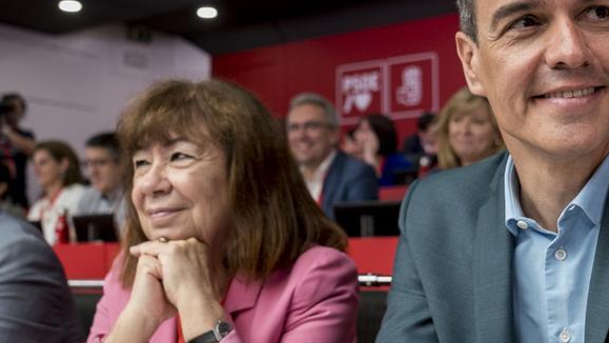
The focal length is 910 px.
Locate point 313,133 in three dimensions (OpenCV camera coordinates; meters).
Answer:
(0.06, -0.21, 5.06)

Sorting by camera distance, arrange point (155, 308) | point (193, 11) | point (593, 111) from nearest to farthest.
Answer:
point (593, 111)
point (155, 308)
point (193, 11)

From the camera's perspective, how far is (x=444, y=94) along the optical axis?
9.02 m

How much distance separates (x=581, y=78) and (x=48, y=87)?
10009mm

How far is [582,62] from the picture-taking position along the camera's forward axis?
1.17 meters

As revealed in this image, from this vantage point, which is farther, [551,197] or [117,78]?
[117,78]

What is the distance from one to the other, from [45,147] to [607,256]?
6.21 metres

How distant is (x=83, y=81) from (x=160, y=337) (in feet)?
31.5

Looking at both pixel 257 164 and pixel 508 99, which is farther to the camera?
pixel 257 164

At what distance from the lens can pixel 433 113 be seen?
8.67 m

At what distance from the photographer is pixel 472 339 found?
123 cm

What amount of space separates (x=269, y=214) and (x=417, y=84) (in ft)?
25.1

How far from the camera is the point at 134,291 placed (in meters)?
1.63

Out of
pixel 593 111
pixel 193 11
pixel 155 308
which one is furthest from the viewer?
pixel 193 11

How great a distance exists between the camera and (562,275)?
3.98 ft

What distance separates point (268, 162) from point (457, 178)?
47cm

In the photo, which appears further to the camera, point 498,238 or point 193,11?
point 193,11

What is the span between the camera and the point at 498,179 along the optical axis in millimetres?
1353

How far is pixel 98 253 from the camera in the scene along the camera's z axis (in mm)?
3846

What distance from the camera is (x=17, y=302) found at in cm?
196

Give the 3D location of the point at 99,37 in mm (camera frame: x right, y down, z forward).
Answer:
(-2387, -1569, 10977)

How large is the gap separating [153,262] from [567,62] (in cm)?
83

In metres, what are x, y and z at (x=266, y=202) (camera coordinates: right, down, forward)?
(-0.07, 0.06, 1.73)
